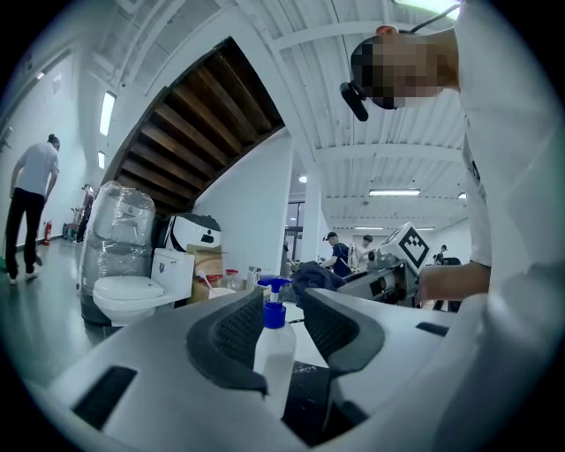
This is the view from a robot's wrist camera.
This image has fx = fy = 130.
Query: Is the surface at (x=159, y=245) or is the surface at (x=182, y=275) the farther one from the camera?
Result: The surface at (x=159, y=245).
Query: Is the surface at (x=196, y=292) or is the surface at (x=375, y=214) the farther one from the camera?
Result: The surface at (x=375, y=214).
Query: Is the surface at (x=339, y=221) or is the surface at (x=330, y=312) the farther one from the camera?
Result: The surface at (x=339, y=221).
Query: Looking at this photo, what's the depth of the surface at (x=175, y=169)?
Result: 1449 millimetres.
